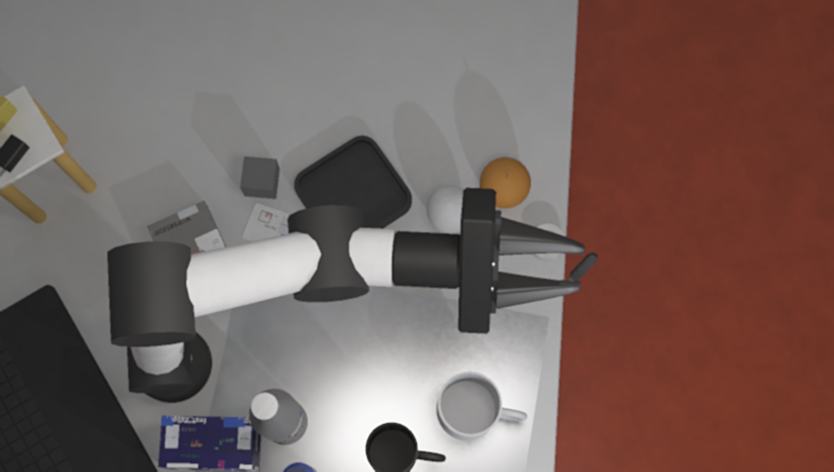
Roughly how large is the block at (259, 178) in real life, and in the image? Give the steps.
Physical size ~ 5.4 cm
Edges: (257, 196), (262, 157)
Apparent size = sqrt((262 - 257)**2 + (196 - 157)**2) = 39 px
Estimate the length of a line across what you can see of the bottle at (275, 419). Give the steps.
Physical size ~ 5.7 cm
Edges: (261, 434), (295, 400)
Apparent size = sqrt((295 - 261)**2 + (434 - 400)**2) = 48 px
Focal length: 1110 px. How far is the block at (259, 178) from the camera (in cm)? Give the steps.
Depth = focal length * physical size / apparent size = 1110 * 5.4 / 39 = 153.7 cm
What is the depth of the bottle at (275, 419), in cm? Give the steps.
Depth = focal length * physical size / apparent size = 1110 * 5.7 / 48 = 131.8 cm
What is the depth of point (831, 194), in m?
2.225
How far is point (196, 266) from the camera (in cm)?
106.6
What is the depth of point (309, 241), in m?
1.139
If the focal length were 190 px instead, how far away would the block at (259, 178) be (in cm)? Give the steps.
Depth = focal length * physical size / apparent size = 190 * 5.4 / 39 = 26.3 cm
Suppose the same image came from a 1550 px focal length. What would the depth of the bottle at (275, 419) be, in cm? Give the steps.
Depth = focal length * physical size / apparent size = 1550 * 5.7 / 48 = 184.1 cm
